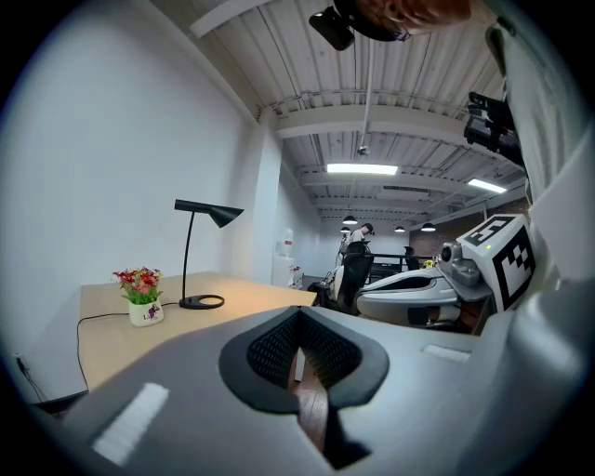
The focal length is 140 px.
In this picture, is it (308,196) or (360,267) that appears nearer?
(360,267)

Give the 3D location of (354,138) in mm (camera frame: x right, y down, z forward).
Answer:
(1040, -1813, 2134)

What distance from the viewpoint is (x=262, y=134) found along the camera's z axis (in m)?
1.51

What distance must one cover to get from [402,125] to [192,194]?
8.008 feet

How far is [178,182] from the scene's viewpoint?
2.656 ft

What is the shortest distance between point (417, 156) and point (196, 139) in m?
3.73

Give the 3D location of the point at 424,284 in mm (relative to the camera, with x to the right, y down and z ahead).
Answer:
(142, 53, 121)

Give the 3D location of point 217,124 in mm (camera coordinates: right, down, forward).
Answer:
(-788, -1114, 1038)

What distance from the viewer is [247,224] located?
4.675ft

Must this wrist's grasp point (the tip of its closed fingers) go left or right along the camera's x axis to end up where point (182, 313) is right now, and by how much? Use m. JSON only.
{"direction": "left", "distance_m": 0.449}

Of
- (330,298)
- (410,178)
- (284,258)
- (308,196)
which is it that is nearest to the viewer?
(330,298)

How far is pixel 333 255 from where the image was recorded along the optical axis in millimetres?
4828

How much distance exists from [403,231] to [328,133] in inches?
177.40

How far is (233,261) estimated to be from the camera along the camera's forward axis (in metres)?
1.43

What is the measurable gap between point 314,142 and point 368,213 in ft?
11.58

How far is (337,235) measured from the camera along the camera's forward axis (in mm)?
4844

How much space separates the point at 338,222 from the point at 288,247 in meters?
3.30

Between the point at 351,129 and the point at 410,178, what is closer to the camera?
the point at 351,129

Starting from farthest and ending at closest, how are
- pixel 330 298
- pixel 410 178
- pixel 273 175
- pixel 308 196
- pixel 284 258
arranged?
pixel 308 196 > pixel 410 178 > pixel 284 258 > pixel 273 175 > pixel 330 298

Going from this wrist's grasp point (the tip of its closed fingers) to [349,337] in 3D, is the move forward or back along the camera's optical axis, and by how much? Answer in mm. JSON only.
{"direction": "back", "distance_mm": 53}

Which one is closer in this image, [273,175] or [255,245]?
[255,245]

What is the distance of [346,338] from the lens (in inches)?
2.21

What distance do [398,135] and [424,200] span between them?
10.925 ft

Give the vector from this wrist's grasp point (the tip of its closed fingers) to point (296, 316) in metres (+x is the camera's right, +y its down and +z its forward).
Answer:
(-0.009, 0.005, -0.014)

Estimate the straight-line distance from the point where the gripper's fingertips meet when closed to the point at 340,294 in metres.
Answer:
1.42

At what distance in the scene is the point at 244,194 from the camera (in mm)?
1468

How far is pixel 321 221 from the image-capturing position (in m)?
5.07
